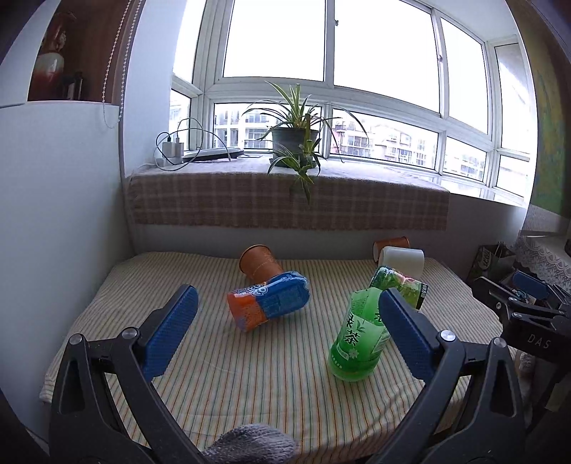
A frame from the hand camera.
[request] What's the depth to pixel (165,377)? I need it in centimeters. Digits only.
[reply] 20.2
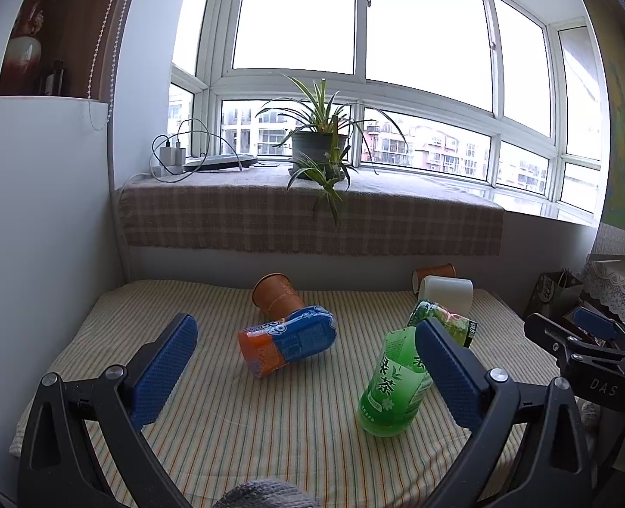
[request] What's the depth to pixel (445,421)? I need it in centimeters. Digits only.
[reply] 24.8
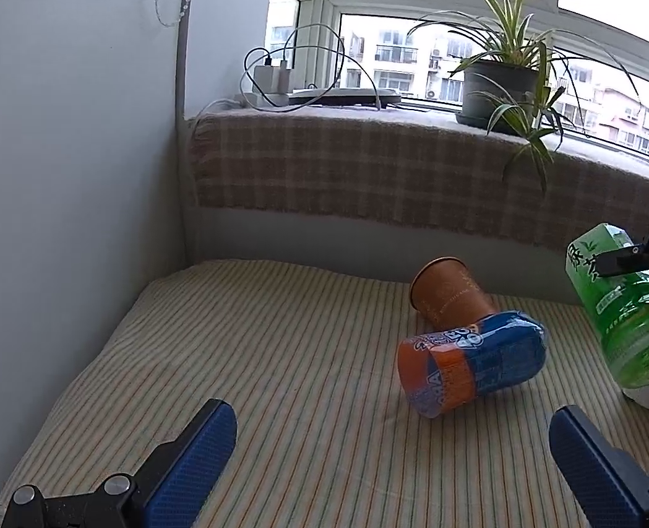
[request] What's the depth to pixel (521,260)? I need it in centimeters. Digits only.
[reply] 47.3
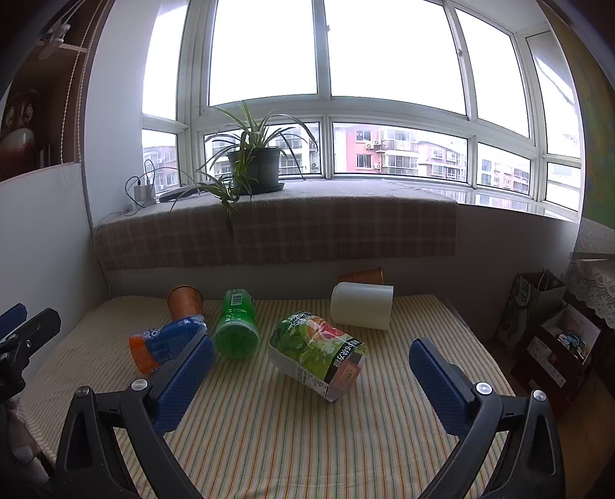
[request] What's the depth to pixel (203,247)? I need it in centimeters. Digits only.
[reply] 47.7
